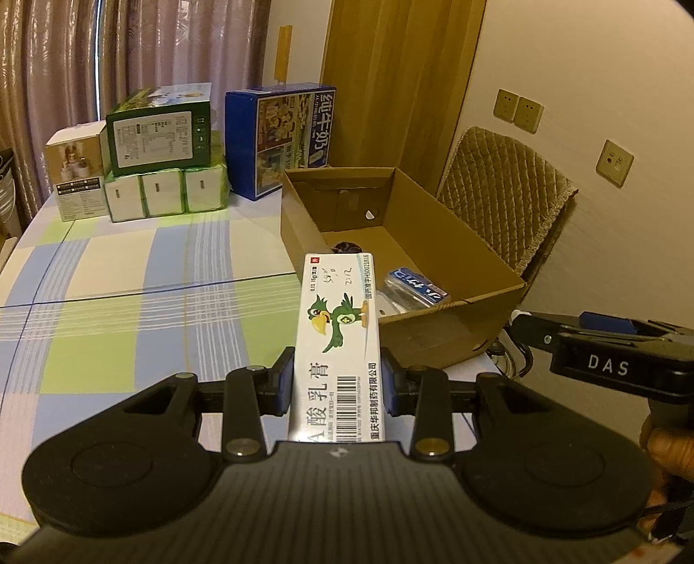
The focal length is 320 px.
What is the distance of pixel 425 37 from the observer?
2.374ft

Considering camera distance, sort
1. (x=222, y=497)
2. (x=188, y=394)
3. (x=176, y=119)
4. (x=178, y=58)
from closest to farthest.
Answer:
(x=222, y=497)
(x=188, y=394)
(x=176, y=119)
(x=178, y=58)

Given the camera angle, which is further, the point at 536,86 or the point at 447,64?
the point at 447,64

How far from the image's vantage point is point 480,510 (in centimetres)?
4.1

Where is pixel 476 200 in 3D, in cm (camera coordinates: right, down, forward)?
(40.7, -22.3, 88.6)

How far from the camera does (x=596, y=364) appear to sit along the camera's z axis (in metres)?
0.124

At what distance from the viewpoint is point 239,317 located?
1.374 feet

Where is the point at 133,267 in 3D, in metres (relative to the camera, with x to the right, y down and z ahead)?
(-0.334, -0.013, 0.453)

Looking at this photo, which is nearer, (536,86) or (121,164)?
(121,164)

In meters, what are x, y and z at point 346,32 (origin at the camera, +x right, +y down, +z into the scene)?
(0.019, -0.614, 0.654)

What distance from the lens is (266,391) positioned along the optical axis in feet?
0.327

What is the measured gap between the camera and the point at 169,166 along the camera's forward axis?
52.1cm

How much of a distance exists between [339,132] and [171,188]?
495mm

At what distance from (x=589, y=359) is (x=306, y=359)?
14.3 cm

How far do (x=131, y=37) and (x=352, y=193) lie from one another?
1.358 metres

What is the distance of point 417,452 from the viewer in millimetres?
60

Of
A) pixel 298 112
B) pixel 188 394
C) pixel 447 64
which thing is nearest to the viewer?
pixel 188 394

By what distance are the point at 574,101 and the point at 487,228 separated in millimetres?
450

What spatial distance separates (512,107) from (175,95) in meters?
0.872

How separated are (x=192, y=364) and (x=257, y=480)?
346 mm

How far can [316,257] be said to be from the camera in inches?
7.04

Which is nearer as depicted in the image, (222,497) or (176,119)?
(222,497)

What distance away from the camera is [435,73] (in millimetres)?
816
